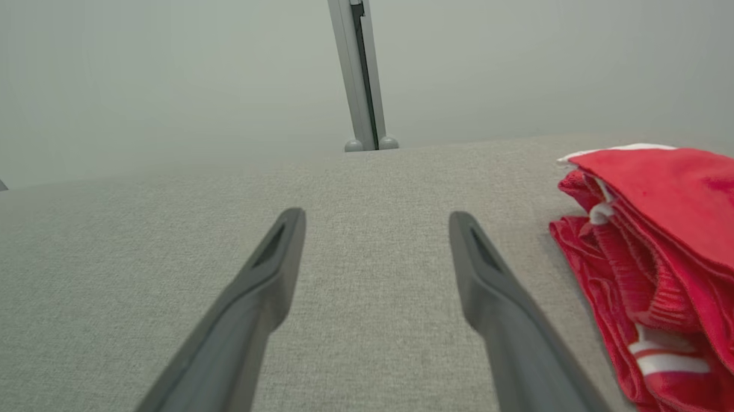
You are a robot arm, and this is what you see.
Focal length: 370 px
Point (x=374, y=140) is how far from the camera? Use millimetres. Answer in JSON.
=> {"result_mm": 747}
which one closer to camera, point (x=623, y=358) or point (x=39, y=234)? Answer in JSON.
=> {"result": "point (x=623, y=358)"}
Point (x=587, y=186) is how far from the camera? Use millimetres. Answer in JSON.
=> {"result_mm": 228}
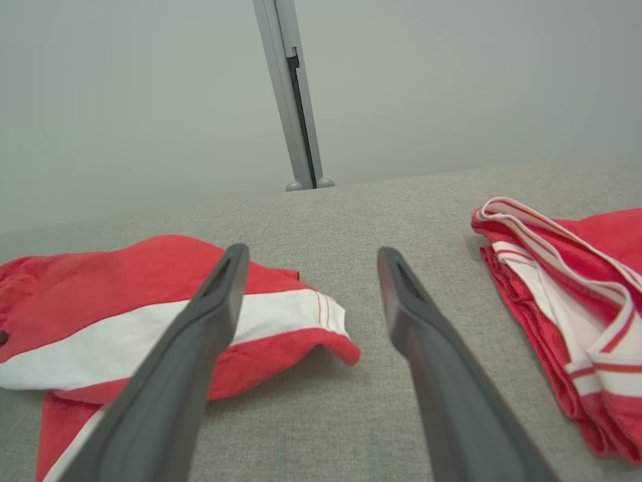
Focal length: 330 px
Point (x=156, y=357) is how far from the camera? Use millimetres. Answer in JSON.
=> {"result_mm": 68}
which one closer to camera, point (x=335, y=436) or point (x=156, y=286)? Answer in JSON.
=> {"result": "point (x=335, y=436)"}
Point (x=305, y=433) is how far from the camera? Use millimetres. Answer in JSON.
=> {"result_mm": 174}
